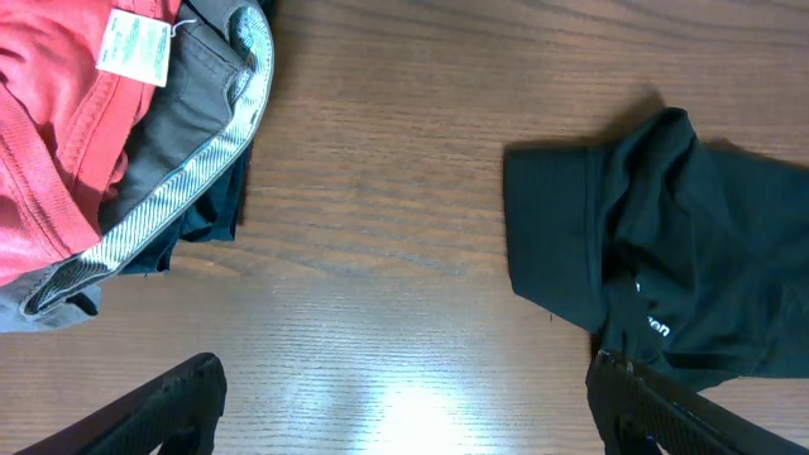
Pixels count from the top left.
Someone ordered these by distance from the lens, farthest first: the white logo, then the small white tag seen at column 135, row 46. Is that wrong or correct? correct
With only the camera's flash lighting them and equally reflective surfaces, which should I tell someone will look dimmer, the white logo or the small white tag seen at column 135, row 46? the white logo
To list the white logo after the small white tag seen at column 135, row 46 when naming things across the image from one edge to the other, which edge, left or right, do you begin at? left
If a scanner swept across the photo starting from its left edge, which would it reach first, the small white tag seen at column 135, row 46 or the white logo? the small white tag
